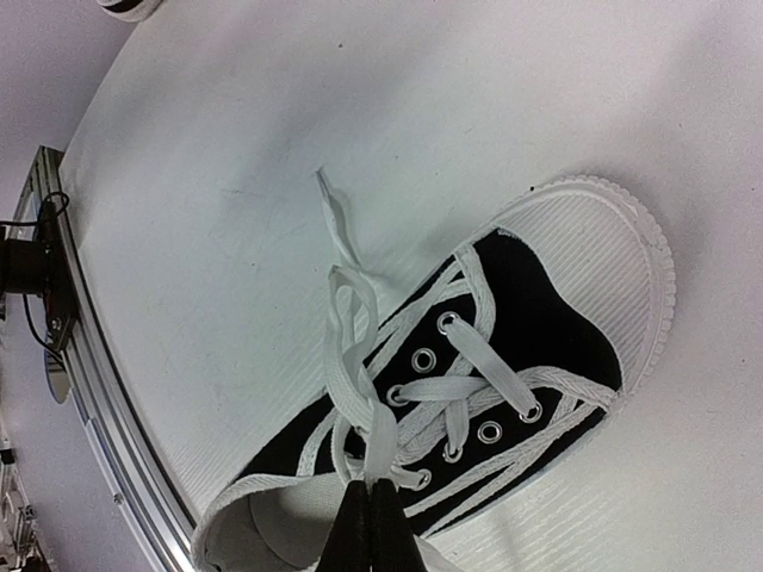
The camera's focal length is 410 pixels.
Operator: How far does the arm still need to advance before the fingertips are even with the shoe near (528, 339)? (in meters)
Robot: Approx. 0.052 meters
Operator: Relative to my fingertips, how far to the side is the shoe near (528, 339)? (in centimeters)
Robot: Right by 5.2 centimeters
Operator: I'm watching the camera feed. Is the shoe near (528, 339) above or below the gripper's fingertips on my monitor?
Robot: Above
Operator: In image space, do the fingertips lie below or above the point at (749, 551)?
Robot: Above
